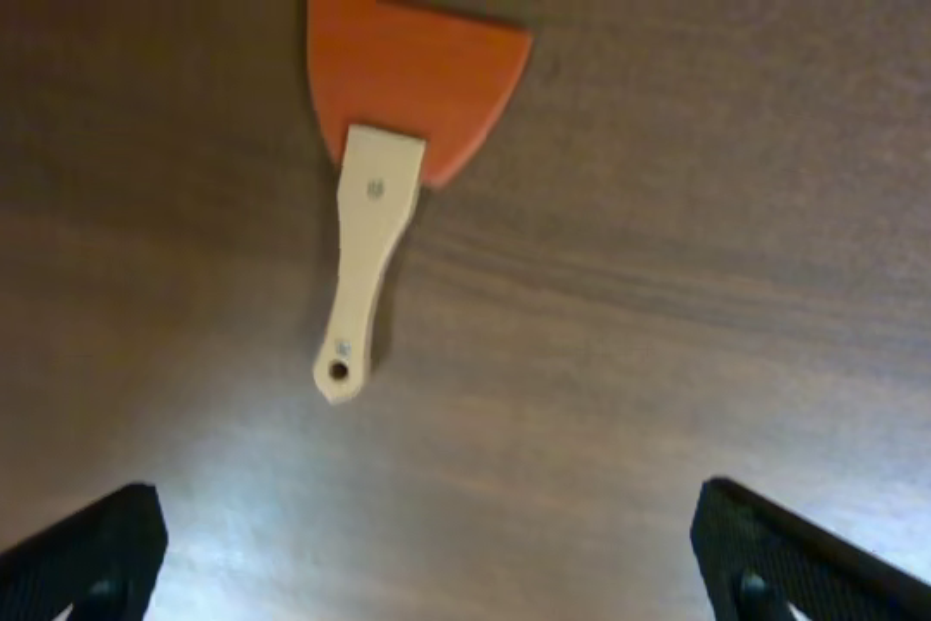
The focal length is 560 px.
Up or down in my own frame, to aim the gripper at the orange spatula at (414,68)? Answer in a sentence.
For pointing at the orange spatula at (414,68), the required vertical shift in the gripper's own frame is up.
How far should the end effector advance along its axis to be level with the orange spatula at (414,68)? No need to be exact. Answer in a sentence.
Along the tool axis, the orange spatula at (414,68) sits beyond the tool tip by 19 cm.
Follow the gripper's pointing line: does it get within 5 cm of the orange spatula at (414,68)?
No.
